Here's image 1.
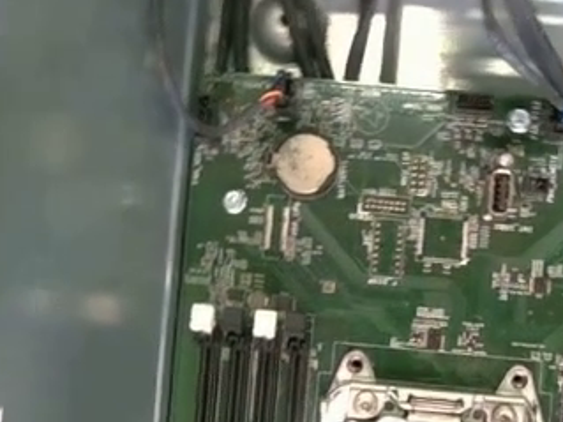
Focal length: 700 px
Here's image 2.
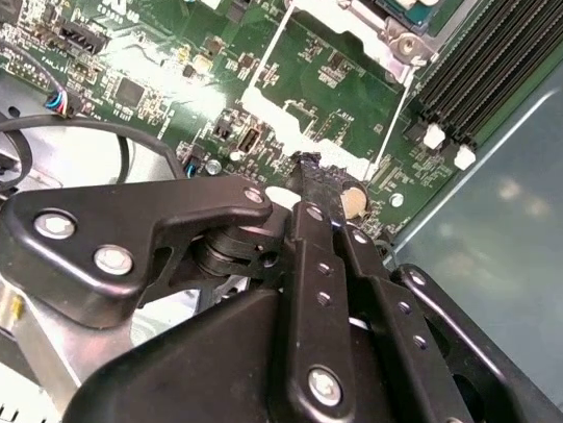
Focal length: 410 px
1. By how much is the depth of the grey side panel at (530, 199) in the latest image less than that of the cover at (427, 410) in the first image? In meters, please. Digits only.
0.048
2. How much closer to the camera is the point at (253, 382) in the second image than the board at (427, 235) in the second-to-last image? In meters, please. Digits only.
0.171
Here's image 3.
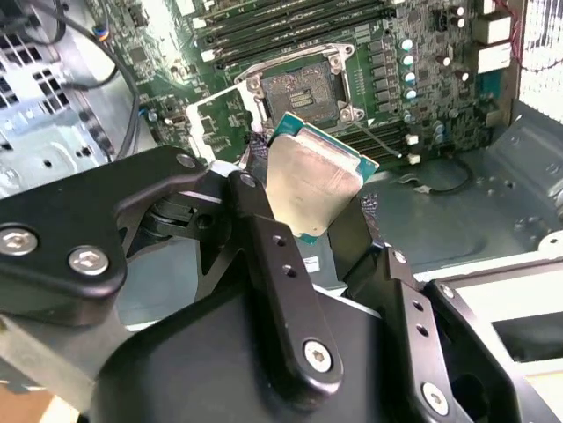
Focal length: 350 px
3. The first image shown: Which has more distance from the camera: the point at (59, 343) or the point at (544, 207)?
point at (544, 207)
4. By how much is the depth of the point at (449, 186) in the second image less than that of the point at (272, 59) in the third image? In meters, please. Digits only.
0.065
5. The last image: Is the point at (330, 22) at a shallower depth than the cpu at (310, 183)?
no
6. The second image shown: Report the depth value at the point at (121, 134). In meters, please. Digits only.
0.197
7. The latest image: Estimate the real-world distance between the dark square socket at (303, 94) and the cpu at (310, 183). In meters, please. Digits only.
0.178
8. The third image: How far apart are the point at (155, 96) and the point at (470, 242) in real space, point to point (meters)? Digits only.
0.280
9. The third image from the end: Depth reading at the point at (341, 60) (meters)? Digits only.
0.263
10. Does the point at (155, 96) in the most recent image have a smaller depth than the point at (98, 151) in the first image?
no
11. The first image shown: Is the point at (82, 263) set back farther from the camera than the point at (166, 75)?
no
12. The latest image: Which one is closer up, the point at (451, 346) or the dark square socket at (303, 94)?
point at (451, 346)
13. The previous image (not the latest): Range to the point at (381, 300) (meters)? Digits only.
0.094
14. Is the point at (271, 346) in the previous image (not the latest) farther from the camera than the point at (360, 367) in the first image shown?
no
